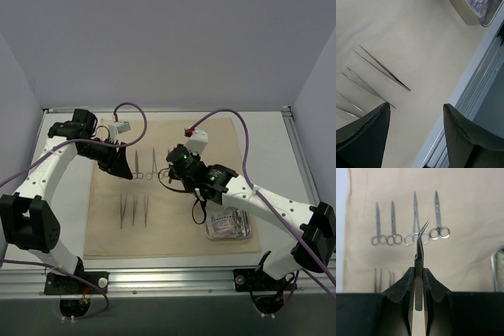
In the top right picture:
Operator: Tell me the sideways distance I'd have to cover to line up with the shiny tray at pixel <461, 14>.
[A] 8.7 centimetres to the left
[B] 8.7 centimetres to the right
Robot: B
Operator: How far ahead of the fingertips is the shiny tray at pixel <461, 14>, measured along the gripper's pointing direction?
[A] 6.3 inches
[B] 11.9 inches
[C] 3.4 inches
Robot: B
